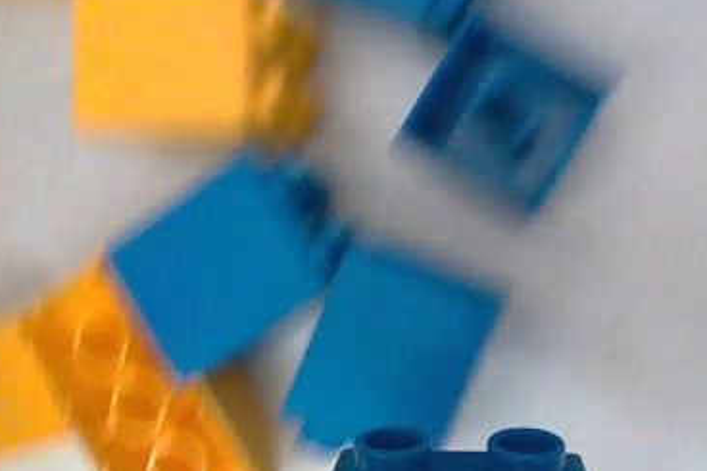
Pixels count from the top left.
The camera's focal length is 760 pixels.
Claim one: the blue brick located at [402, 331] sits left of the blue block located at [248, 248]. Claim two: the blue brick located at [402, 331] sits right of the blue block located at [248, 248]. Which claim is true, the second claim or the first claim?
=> the second claim
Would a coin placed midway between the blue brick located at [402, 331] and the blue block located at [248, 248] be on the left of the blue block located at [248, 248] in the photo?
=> no
